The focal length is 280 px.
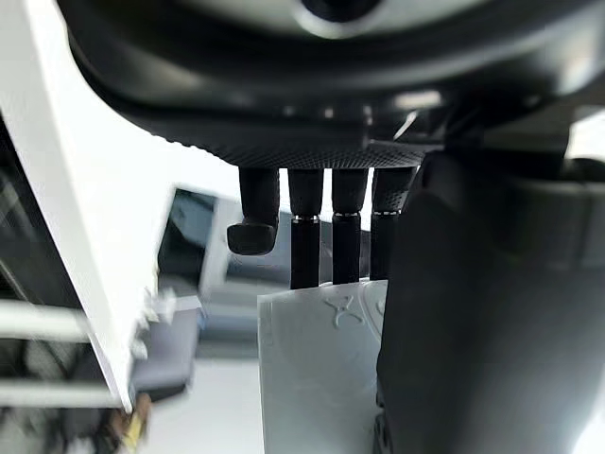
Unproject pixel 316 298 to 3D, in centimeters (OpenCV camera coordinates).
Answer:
(0.0, 2.0, 9.8)

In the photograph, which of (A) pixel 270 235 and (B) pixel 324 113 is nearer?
(B) pixel 324 113

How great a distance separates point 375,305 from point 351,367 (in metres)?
0.021

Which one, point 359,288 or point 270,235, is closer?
point 359,288

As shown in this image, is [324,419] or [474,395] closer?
[474,395]

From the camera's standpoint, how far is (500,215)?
0.039 meters

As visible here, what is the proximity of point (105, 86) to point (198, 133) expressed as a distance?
0.016 m

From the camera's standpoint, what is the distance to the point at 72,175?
1.017 feet

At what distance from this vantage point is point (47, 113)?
23.7 centimetres

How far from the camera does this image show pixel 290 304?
97mm

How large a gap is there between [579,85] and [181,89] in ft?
0.201

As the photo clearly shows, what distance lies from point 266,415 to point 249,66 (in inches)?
3.31

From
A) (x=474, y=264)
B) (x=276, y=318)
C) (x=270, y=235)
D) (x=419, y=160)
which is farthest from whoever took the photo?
(x=270, y=235)

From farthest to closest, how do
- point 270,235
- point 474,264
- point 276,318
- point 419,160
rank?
point 270,235
point 276,318
point 419,160
point 474,264

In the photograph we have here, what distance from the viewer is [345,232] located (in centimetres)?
13.2

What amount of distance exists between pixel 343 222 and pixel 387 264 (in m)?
0.027

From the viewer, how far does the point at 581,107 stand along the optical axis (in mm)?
42

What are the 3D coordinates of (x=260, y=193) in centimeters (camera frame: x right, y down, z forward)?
(-2.2, -1.9, 11.3)

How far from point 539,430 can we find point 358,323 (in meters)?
0.050

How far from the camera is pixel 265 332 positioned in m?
0.092

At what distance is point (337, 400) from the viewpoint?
0.079 meters

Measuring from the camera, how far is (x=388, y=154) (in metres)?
0.062

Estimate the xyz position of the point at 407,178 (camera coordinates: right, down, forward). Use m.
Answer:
(0.036, -0.025, 0.110)
